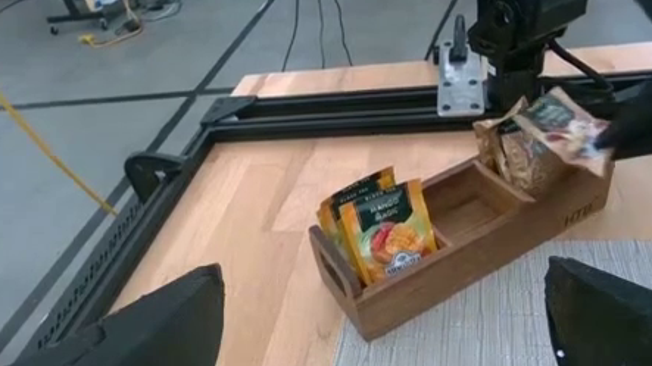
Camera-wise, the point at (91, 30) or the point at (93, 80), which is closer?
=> point at (93, 80)
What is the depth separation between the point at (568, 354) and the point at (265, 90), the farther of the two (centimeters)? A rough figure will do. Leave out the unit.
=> 60
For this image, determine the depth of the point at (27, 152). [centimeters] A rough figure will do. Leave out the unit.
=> 258
